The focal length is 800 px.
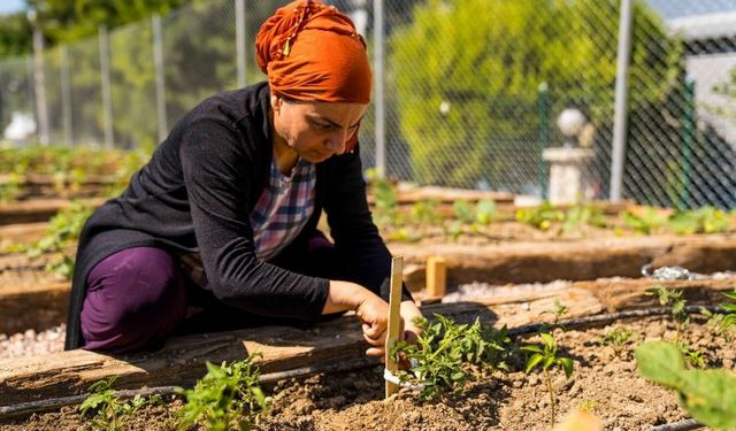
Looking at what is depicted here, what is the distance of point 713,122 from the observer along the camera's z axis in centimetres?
624

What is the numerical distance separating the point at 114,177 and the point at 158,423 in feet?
19.0

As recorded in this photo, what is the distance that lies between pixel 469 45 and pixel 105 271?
260 inches

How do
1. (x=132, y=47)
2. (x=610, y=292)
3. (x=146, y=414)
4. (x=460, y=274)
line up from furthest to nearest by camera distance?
1. (x=132, y=47)
2. (x=460, y=274)
3. (x=610, y=292)
4. (x=146, y=414)

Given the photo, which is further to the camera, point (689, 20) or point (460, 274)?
point (689, 20)

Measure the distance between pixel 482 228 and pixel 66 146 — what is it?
1255cm

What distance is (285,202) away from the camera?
2.32 metres

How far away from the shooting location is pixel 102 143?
15508mm

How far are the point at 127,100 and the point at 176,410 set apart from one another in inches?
515

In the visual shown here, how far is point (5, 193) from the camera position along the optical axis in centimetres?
577

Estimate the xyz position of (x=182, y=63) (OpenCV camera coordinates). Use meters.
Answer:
(-2.68, -2.19, 11.48)

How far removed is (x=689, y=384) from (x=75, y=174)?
6.95 meters

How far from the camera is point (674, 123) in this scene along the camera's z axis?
638 cm

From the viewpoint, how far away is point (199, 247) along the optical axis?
79.9 inches

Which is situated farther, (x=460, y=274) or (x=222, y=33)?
(x=222, y=33)

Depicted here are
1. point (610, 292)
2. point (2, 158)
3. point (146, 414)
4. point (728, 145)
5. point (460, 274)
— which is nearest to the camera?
point (146, 414)

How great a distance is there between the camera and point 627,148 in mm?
6555

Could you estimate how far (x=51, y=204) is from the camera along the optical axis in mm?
5312

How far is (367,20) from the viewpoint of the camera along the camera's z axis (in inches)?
364

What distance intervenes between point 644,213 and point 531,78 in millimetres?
3070

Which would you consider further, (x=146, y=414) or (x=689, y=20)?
(x=689, y=20)

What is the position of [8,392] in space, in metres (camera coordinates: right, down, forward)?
(-0.86, 0.42, 1.91)

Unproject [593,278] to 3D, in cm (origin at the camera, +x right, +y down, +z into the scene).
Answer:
(102, 28, 358)
